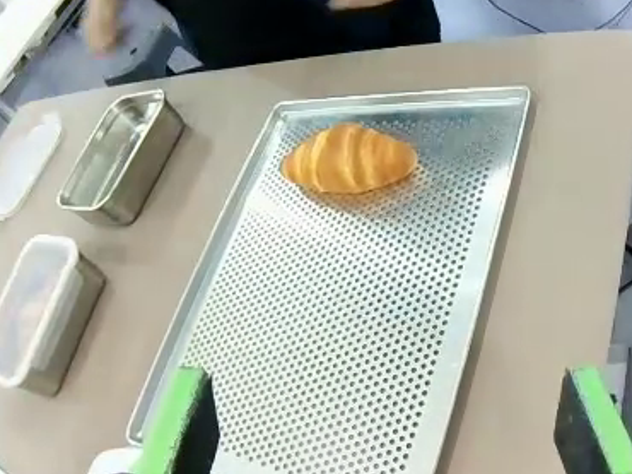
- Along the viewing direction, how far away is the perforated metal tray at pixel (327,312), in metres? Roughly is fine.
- 0.52 m
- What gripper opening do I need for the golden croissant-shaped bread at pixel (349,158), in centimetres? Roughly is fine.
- 6 cm
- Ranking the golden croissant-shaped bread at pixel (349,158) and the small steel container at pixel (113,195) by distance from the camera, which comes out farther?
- the small steel container
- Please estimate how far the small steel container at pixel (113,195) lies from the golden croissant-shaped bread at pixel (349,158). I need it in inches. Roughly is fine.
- 13 in
